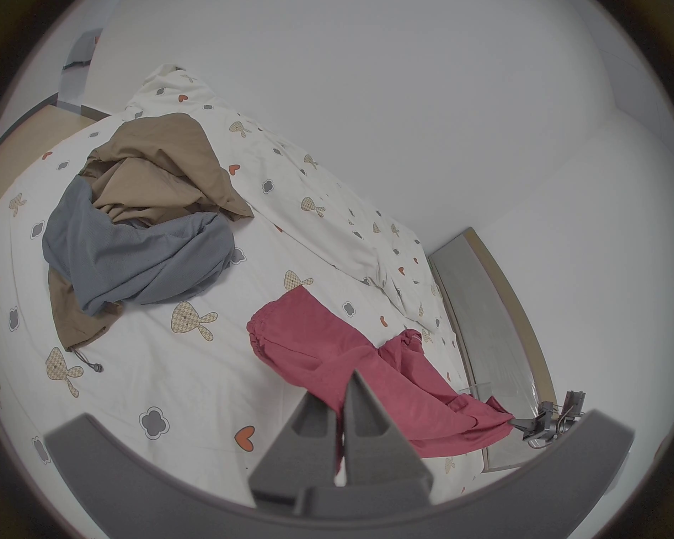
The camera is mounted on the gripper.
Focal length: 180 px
Operator: I'd like to know the distance between the spot at pixel (483, 227) and the spot at pixel (413, 281). (Unit: cm) Leave out the unit.
Robot: 92.2
Operator: Can you tell how far the spot at pixel (314, 187) is from the camera? (Unit: cm) Leave out the unit.
Robot: 67.5
Operator: How far is the spot at pixel (234, 112) from the spot at pixel (246, 292)? (Unit: cm) Leave out the unit.
Robot: 77.5
Operator: which is deeper the spot at pixel (432, 133) or the spot at pixel (483, 227)
Robot: spot at pixel (483, 227)
Operator: I'd like the distance from the camera to the spot at pixel (246, 292). (Unit: cm) Leave out the unit.
Robot: 36.1
Operator: In this picture, how far from the camera is the spot at pixel (413, 281)? (Unit: cm) Leave out the unit.
Robot: 83.1
